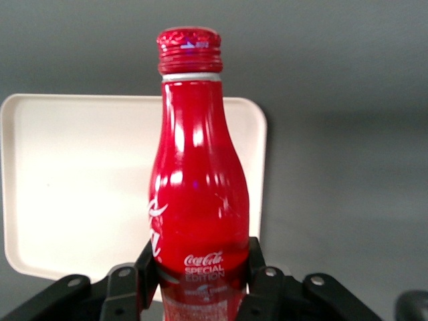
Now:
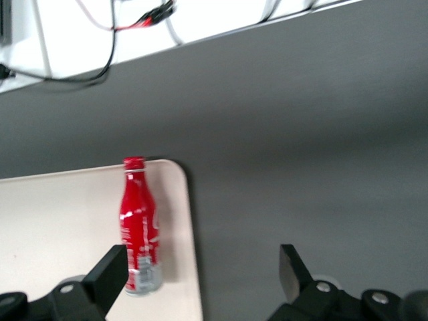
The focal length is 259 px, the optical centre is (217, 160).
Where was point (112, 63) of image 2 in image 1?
out of view
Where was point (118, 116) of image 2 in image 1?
hidden
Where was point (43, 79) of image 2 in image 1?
out of view
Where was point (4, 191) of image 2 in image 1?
[46, 109]
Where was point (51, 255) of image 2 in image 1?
[91, 192]
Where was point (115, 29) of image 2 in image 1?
out of view
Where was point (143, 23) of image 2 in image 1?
out of view
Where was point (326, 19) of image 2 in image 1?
out of view
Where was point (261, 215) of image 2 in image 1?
[362, 190]
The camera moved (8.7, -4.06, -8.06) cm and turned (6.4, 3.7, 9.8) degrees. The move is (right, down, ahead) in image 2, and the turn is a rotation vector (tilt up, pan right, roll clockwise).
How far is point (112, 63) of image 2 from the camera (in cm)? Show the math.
Match in image 1: out of view, so can't triangulate
Estimated depth: about 40.7 cm
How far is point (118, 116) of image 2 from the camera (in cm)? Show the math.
Match in image 1: hidden, so can't triangulate
Estimated depth: about 40.6 cm
